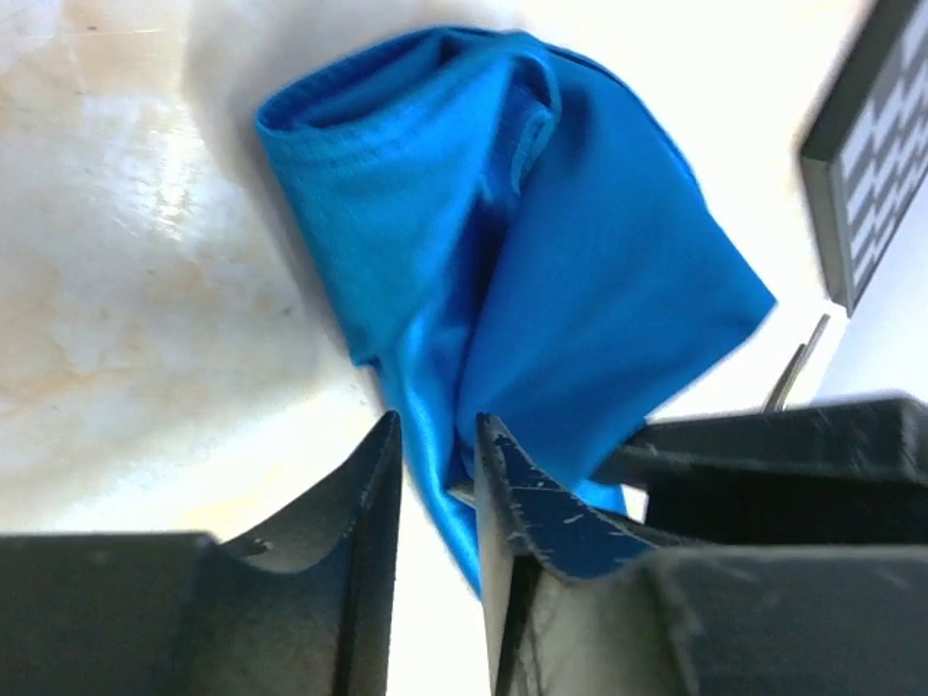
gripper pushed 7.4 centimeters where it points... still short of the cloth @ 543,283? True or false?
false
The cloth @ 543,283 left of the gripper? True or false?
false
